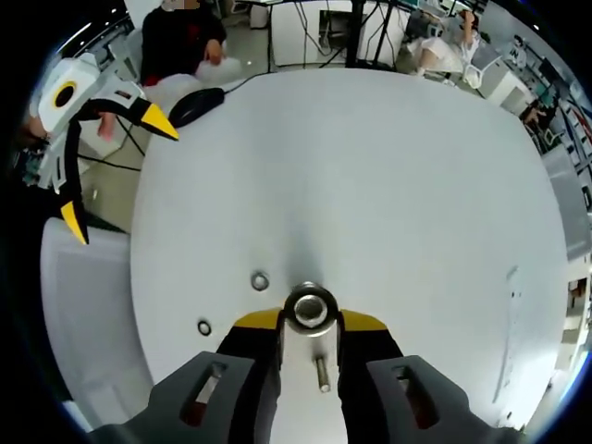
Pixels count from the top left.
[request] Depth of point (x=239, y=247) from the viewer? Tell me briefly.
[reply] Roughly 20.5 centimeters from the viewpoint.
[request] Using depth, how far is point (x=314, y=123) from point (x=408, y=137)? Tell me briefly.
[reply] I'd say 14.3 centimeters.
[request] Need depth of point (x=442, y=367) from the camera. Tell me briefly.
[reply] Around 15.6 centimeters.
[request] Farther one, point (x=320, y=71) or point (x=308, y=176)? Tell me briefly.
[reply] Point (x=320, y=71), it's more distant.
